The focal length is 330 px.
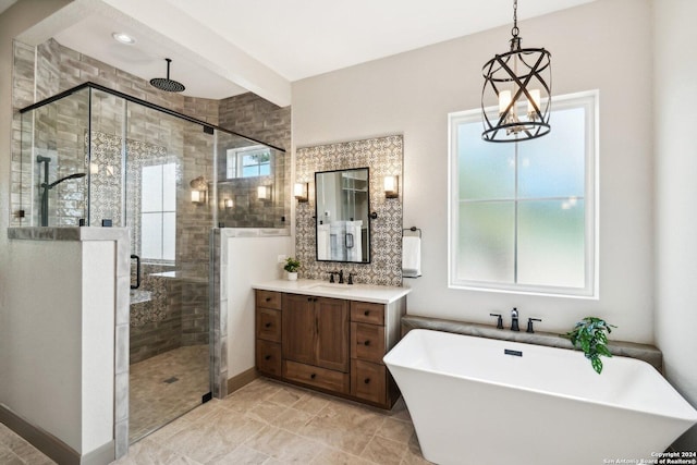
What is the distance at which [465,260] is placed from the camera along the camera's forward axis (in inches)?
117

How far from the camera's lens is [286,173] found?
3705 millimetres

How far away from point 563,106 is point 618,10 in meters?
0.69

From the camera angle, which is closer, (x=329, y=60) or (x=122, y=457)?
(x=122, y=457)

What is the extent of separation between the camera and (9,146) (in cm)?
244

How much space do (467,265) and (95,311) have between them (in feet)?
9.19

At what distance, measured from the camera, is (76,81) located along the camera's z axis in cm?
308

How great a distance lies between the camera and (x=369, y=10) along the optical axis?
8.36 feet

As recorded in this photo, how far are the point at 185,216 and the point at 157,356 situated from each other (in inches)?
53.2

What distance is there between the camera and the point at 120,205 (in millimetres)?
2686

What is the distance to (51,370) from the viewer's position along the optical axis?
2088 mm

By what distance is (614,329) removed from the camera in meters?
2.39

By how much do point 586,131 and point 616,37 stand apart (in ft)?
2.17

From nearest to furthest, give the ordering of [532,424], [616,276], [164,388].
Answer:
1. [532,424]
2. [616,276]
3. [164,388]

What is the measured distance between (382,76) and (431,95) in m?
0.56

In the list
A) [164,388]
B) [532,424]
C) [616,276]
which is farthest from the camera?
[164,388]

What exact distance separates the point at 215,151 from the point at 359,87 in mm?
1576

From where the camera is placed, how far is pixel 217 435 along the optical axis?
232cm

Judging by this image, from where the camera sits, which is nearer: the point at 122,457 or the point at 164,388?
the point at 122,457

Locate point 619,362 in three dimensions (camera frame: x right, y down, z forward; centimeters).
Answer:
(179, 86, 216)

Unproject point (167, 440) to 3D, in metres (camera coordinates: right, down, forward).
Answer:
(-1.25, 1.44, 2.25)

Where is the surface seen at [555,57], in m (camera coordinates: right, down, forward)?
(1.62, -1.37, 2.55)
